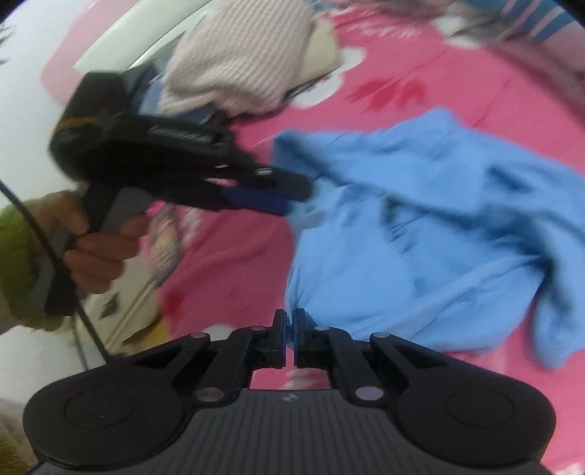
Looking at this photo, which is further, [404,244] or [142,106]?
[142,106]

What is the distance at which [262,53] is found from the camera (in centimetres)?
34.5

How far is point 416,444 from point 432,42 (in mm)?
547

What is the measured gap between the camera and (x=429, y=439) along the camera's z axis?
3.9 cm

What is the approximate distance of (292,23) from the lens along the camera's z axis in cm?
34.4

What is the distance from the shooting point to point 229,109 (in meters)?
0.398

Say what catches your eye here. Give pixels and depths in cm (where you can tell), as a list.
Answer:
- folded beige checked garment [241, 65]: 34.5 cm
- green sleeve [14, 255]

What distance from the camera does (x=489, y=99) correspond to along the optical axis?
24.1cm

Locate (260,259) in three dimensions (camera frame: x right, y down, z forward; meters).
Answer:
(-0.034, 0.010, 0.300)

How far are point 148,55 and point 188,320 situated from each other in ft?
2.719

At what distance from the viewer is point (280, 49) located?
35.1cm

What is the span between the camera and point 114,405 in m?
0.046

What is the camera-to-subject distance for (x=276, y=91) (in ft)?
1.254

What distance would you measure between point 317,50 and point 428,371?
0.497 meters

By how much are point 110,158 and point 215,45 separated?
350 mm

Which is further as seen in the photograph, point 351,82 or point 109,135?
point 351,82

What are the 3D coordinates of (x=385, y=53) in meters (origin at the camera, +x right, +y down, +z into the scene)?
(0.164, -0.343, 0.365)
